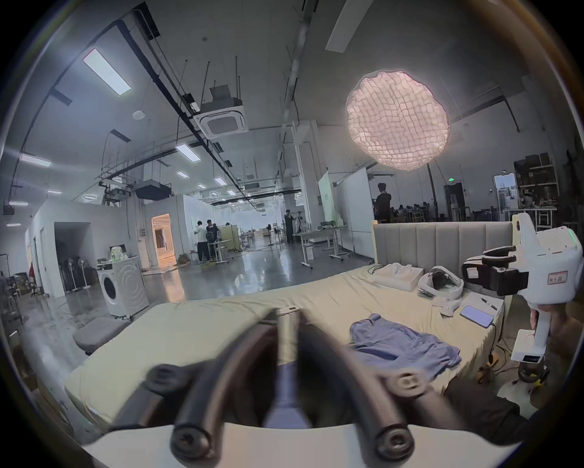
nearest pick (point 147,178, point 380,257) = point 380,257
point 341,260 camera depth (meters) = 3.7
line length point 356,247 to point 147,178 (meters) = 8.1
point 356,247 camera distance (meters) = 3.9
point 341,260 → point 195,275 length (meters) = 3.8
